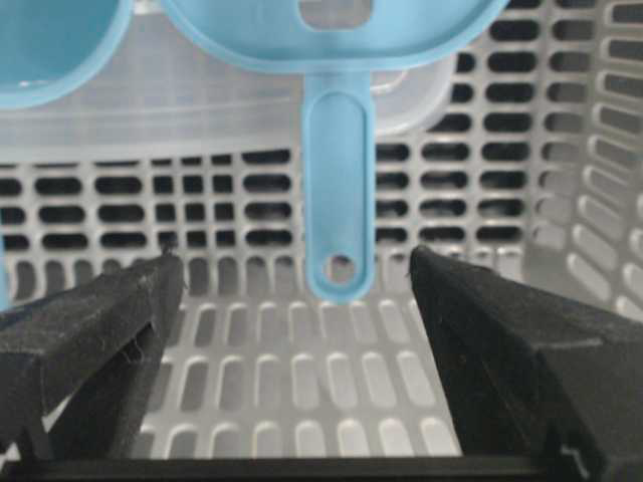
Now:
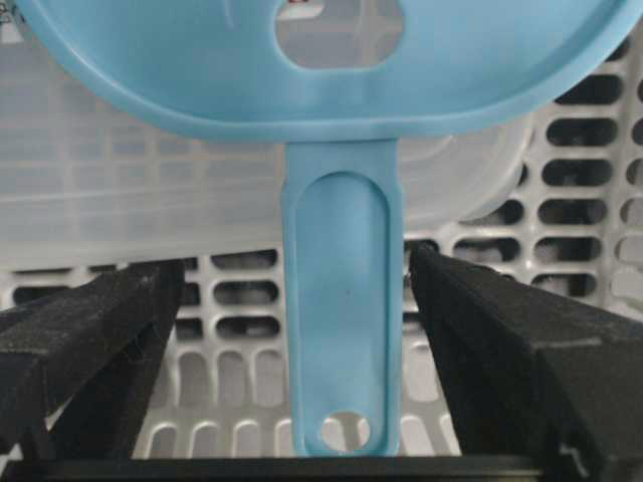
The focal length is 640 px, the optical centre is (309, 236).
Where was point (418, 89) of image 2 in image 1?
[383, 40]
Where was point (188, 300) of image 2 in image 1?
[224, 217]
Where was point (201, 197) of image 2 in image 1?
[247, 112]
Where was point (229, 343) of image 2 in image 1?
[255, 249]
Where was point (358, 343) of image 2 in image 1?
[347, 208]
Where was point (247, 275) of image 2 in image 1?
[268, 196]
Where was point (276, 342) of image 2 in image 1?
[290, 248]
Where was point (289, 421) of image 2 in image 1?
[299, 304]
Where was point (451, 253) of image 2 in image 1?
[420, 180]
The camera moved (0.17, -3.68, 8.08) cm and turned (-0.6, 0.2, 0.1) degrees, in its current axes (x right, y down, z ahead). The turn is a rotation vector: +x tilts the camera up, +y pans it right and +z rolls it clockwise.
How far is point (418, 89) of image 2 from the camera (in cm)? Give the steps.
Same point in image 1: (383, 40)
Lens distortion: small
With the camera's turn undone = (383, 40) rotated by (0.6, -0.2, -0.1) degrees = (381, 33)
Shift in y = 33 - 89 = -56 px
Pixels from centre = 33 - 236 = -203 px
Depth = (focal length · move down - pixels from centre · move ahead) / shift = (640 · (-3.68) - (-203) · 8.08) / (-56) = (-2355.2 - (-1640.24)) / (-56) = -714.96 / (-56) = 12.8 cm
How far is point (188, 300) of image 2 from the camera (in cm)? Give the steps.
Same point in image 1: (224, 217)
Lens distortion: small
With the camera's turn undone = (224, 217) rotated by (0.6, -0.2, -0.1) degrees = (222, 210)
Shift in y = 210 - 300 = -90 px
Pixels from centre = 210 - 236 = -26 px
Depth = (focal length · move down - pixels from centre · move ahead) / shift = (640 · (-3.68) - (-26) · 8.08) / (-90) = (-2355.2 - (-210.08)) / (-90) = -2145.12 / (-90) = 23.8 cm
